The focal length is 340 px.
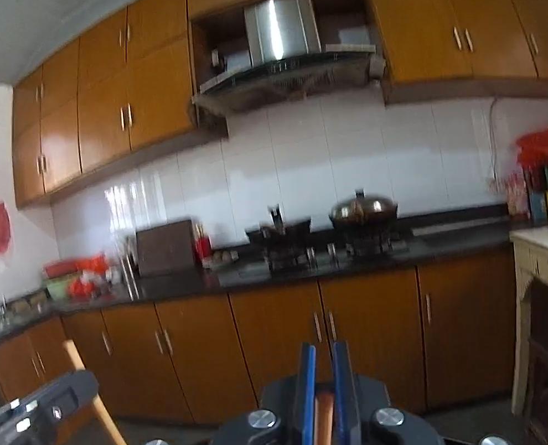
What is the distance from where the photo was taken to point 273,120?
5.923 ft

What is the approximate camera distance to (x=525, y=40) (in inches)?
43.73

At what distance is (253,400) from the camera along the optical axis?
1354mm

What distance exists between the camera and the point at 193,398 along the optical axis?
143.1 centimetres

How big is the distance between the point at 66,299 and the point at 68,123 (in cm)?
106.2

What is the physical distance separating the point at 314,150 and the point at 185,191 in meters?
0.775

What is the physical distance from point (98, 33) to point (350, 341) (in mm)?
2191

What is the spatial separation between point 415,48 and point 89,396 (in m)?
1.563

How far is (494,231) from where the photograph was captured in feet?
4.176

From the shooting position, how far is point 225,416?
4.599 ft

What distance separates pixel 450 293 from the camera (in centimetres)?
111.8

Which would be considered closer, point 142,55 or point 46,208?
point 142,55

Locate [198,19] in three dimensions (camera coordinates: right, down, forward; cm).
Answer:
(-42.2, -105.8, 150.9)

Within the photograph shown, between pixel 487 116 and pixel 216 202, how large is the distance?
1.576m

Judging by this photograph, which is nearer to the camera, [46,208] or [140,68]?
[140,68]

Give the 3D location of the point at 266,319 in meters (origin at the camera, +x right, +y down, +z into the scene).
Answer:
(-0.034, 0.378, 1.298)

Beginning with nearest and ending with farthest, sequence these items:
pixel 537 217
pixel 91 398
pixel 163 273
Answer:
pixel 91 398
pixel 537 217
pixel 163 273

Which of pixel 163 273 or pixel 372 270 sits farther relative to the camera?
pixel 163 273

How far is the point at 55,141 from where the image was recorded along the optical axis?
5.816 feet

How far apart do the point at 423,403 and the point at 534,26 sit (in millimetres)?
1879

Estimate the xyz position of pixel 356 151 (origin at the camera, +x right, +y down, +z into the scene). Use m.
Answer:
(0.418, -0.373, 1.707)

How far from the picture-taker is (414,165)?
5.367 ft

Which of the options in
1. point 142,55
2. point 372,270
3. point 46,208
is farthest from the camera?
point 46,208
